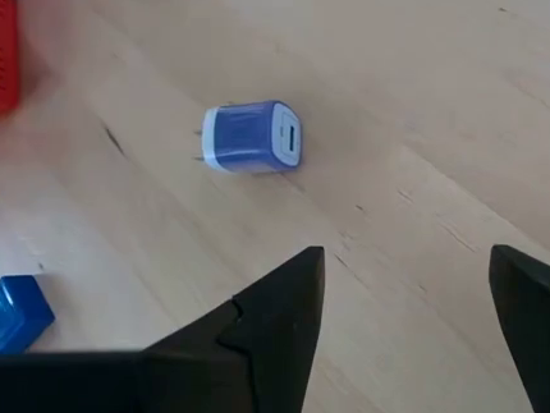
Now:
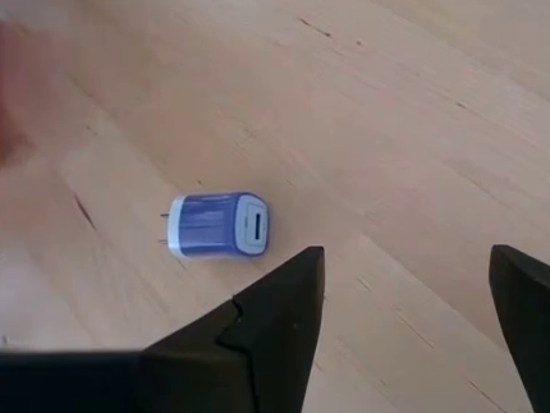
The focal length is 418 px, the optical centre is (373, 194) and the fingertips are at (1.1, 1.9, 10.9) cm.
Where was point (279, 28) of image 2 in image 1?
out of view
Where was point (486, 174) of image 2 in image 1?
[534, 80]
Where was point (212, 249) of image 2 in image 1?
[249, 158]
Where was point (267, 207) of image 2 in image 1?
[300, 123]
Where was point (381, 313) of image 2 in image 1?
[422, 222]
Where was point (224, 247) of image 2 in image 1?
[260, 155]
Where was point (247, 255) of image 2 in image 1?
[283, 165]
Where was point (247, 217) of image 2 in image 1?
[282, 126]
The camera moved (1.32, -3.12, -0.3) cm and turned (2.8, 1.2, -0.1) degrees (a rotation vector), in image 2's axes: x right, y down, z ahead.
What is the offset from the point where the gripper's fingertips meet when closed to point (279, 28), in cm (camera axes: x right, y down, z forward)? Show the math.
Match in image 1: out of view, so can't triangulate
Depth by eye ≈ 22.6 cm
Right of the camera = (x - centre x) · depth / focal length = (279 - 373) · 22.6 / 418 = -5.1 cm
Down from the camera = (y - centre y) · depth / focal length = (28 - 194) · 22.6 / 418 = -9.0 cm
From the fingertips = (right, down, depth) - fingertips = (-5.1, -9.0, 22.6) - (1.1, 1.9, 10.9) = (-6.2, -10.9, 11.7) cm
Between the fingers? no
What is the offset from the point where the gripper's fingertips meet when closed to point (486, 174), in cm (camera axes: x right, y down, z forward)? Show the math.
Match in image 1: (534, 80)
Lens distortion: small
Corrected for the turn = (534, 80) rotated by (-2.8, -1.2, 0.1) degrees = (522, 103)
Shift in y = 103 - 174 = -71 px
Pixels from centre = 103 - 194 = -91 px
Depth = (focal length · move down - pixels from centre · move ahead) / shift = (418 · (-3.12) - (-91) · (-0.3)) / (-71) = (-1304.16 - 27.3) / (-71) = -1331.46 / (-71) = 18.8 cm
Right of the camera = (x - centre x) · depth / focal length = (486 - 373) · 18.8 / 418 = 5.1 cm
Down from the camera = (y - centre y) · depth / focal length = (174 - 194) · 18.8 / 418 = -0.9 cm
From the fingertips = (right, down, depth) - fingertips = (5.1, -0.9, 18.8) - (1.1, 1.9, 10.9) = (4.0, -2.8, 7.9) cm
Between the fingers? no
